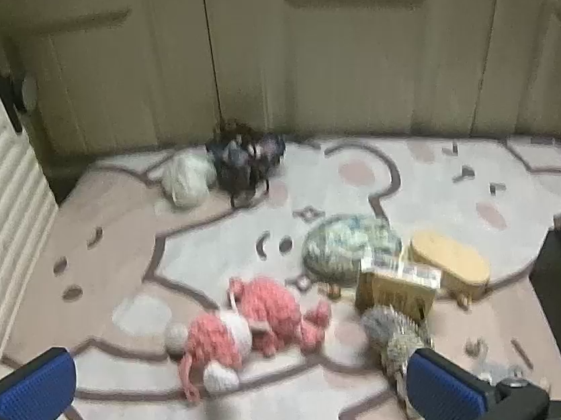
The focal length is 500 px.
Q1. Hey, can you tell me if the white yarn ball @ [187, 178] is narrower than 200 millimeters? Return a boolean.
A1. true

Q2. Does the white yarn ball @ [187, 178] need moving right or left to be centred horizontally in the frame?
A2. right

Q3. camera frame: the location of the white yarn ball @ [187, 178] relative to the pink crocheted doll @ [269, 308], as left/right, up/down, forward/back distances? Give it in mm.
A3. left: 87, up: 130, forward: 145

